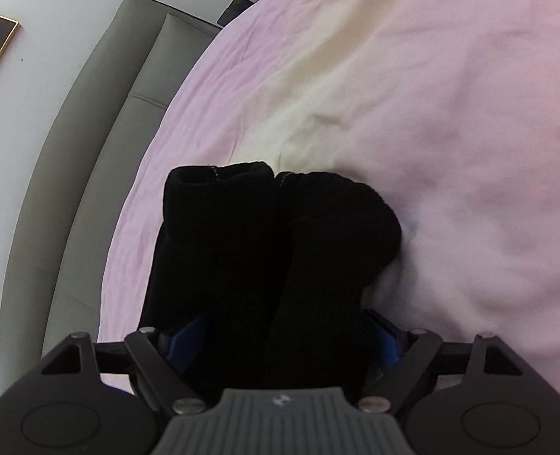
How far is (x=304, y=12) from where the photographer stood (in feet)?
0.93

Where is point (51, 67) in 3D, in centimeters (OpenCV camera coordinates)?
(-80.8, -58.0, 77.2)

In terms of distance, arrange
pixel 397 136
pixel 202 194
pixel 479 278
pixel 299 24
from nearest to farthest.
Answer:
pixel 479 278
pixel 202 194
pixel 397 136
pixel 299 24

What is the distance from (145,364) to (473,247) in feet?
0.35

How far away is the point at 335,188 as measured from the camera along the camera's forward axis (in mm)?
130

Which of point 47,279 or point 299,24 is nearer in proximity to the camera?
point 299,24

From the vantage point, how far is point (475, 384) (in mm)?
55

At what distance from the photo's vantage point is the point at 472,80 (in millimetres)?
103

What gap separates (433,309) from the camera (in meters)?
0.10

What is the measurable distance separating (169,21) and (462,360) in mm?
1085

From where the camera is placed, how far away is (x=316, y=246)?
0.396 feet

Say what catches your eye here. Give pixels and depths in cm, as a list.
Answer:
- pants (270, 251): 12.5 cm

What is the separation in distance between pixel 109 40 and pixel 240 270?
3.405 ft

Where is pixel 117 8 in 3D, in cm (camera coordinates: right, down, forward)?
(-58.4, -79.9, 80.2)

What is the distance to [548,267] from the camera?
6.5 cm

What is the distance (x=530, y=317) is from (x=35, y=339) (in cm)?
126.4

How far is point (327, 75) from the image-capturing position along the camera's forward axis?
0.21m

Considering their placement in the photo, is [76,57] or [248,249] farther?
[76,57]
